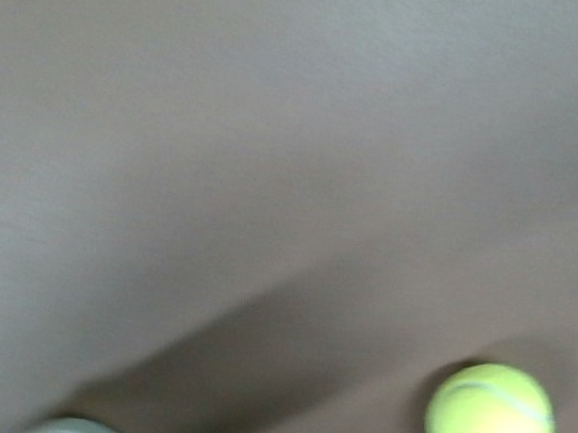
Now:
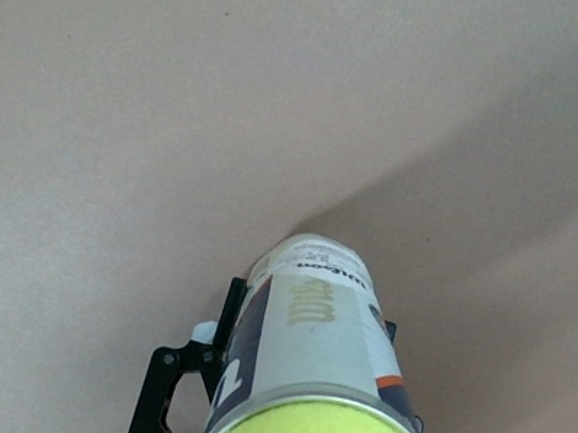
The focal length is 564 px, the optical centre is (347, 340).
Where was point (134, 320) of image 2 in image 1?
out of view
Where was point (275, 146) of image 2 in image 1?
[77, 359]
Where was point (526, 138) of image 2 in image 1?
[317, 389]
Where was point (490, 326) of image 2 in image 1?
out of view
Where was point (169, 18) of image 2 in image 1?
out of view
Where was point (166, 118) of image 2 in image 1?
out of view
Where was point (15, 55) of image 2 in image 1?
out of view
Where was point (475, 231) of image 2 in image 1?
out of view
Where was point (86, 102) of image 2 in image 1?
out of view
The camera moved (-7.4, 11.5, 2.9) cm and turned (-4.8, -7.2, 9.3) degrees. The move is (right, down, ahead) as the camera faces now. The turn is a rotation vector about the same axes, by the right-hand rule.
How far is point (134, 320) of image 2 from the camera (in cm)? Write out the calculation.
In image 1: out of view, so can't triangulate
Depth by eye: about 36.5 cm
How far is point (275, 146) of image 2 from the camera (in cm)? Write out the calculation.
In image 1: (77, 359)
Lens distortion: small
With the camera's turn undone = (77, 359) rotated by (4.8, 7.2, -9.3) degrees = (162, 348)
Parallax in y = 348 - 146 = 202 px
Pixels from centre = 348 - 340 = 8 px
Depth = (focal length * move down - pixels from centre * move ahead) / parallax = (564 * 11.5 - 8 * 2.9) / 202 = (6486 - 23.2) / 202 = 6462.8 / 202 = 32.0 cm
